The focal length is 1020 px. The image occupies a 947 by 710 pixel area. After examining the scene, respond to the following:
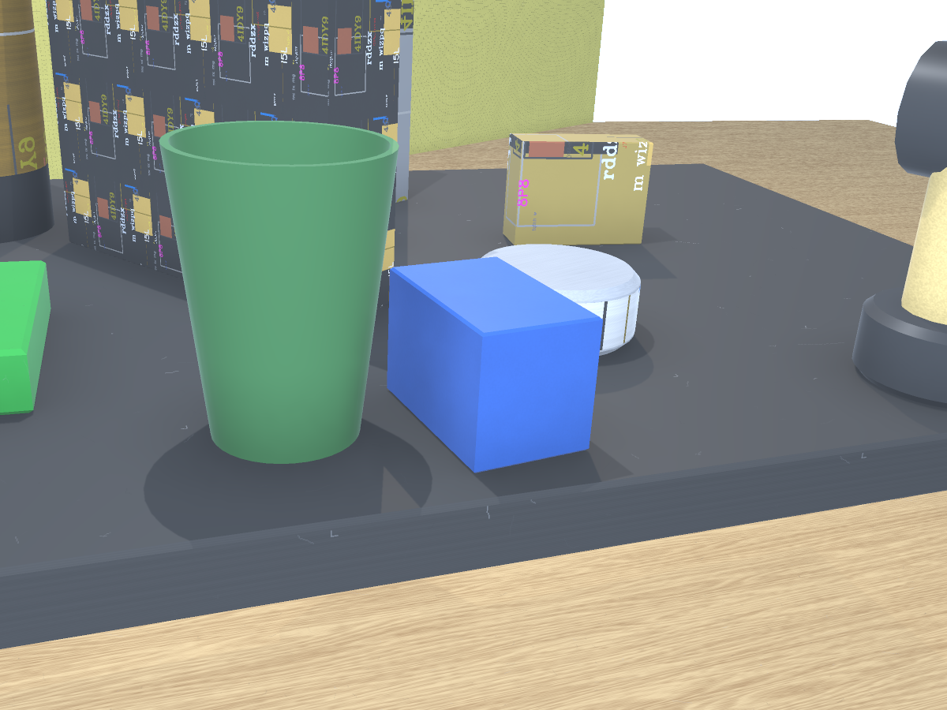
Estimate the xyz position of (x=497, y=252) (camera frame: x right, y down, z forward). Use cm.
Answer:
(1.3, -5.3, 53.0)

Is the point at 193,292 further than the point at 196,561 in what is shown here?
Yes

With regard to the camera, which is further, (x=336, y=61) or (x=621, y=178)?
(x=621, y=178)

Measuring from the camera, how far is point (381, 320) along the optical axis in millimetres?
527

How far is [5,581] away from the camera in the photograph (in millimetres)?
312

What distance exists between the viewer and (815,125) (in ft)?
19.713

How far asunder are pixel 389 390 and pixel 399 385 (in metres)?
0.013

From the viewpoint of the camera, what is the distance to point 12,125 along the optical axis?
23.54 inches

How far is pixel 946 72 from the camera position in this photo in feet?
1.436

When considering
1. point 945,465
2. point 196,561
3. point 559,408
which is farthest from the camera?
point 945,465

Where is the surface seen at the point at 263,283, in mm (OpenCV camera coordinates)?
(-71, -24, 346)

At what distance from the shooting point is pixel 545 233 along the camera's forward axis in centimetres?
66.9

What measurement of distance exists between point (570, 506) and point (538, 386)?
4.6 centimetres

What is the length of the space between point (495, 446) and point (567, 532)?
0.042 metres

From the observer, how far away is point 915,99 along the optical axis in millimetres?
444

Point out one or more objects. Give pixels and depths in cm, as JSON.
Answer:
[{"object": "box", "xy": [576, 188], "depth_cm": 66.2}]

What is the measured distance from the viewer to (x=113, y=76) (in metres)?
0.554

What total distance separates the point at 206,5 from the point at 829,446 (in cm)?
35.6
